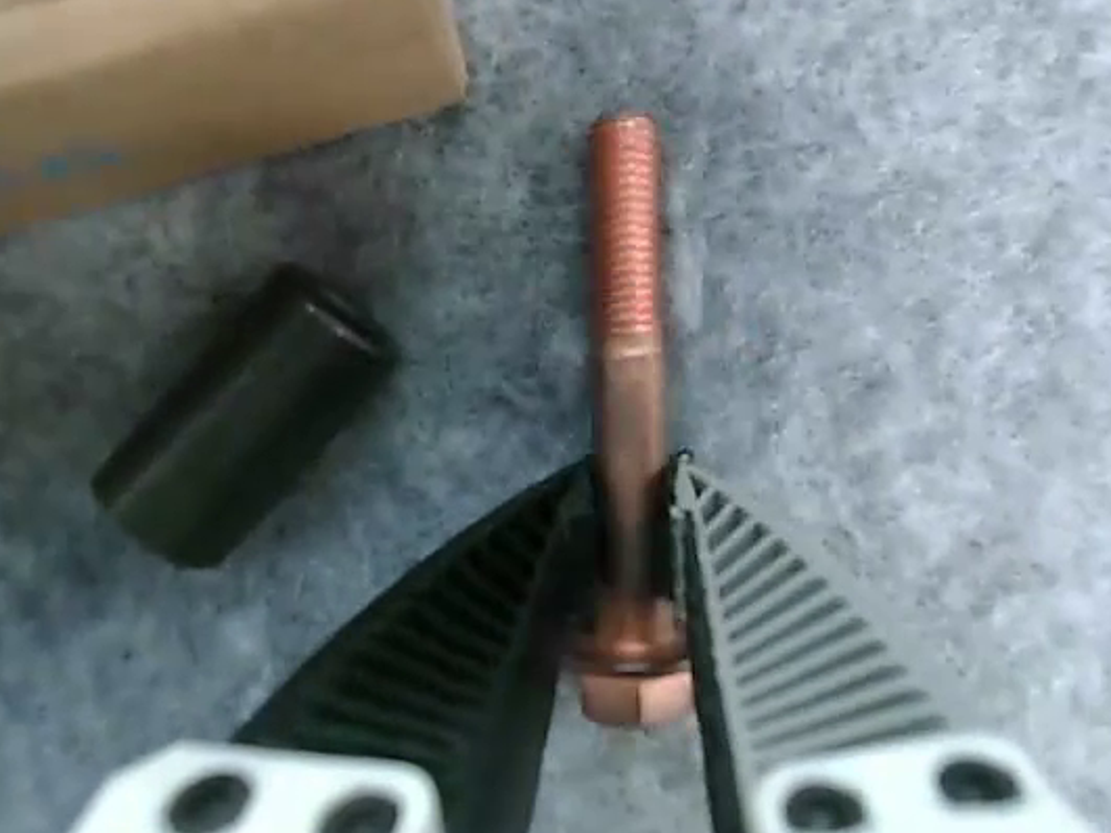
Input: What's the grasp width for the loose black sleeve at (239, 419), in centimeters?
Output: 1.8 centimeters
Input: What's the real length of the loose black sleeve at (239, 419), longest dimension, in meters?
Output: 0.036 meters
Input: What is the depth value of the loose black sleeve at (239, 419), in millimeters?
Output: 107 millimeters
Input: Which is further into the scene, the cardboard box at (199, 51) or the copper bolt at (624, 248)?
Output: the copper bolt
